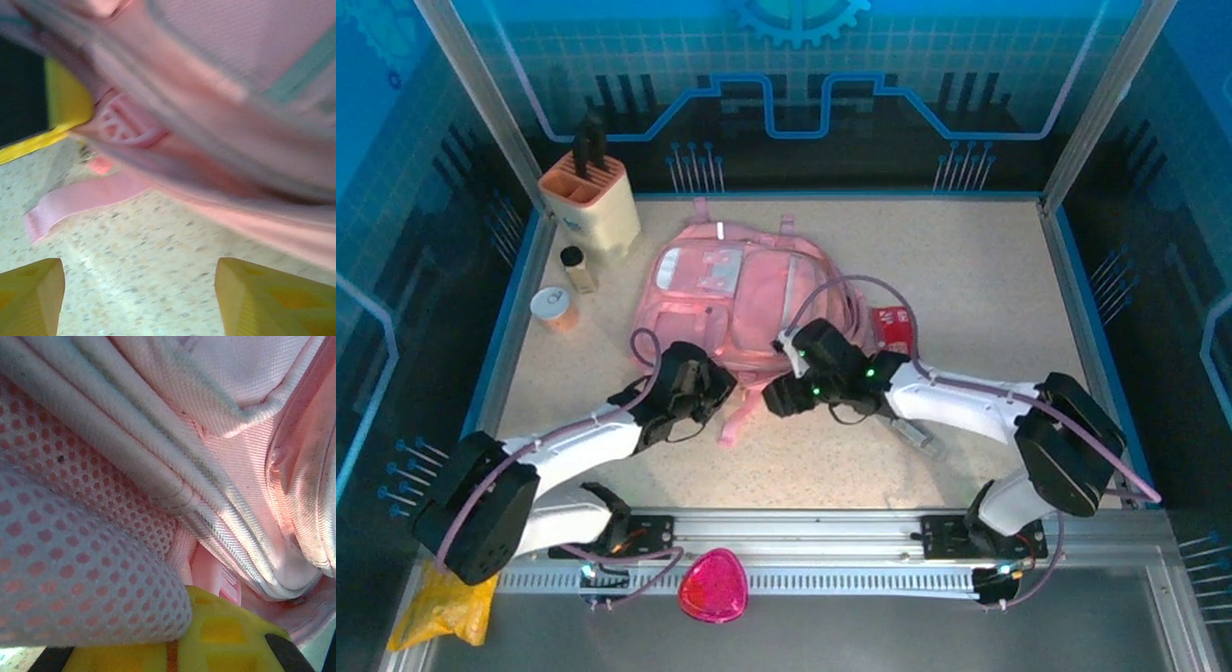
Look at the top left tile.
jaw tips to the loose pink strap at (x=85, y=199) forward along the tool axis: 10.7 centimetres
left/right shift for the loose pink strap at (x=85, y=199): left by 3.9 centimetres
